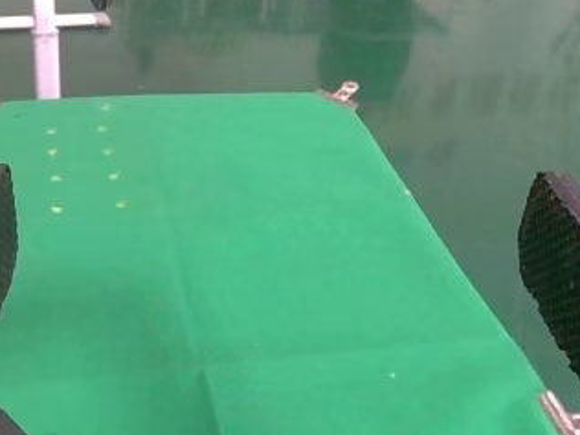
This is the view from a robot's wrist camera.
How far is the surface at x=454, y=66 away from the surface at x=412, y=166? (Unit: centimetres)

68.8 centimetres

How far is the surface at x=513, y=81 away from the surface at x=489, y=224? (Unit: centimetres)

85.8 centimetres

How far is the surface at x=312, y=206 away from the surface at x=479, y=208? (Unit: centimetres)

135.8 centimetres

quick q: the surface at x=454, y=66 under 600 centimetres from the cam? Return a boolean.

true

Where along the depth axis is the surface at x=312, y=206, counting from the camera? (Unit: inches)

41.0 inches

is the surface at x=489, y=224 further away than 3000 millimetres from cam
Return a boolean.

false

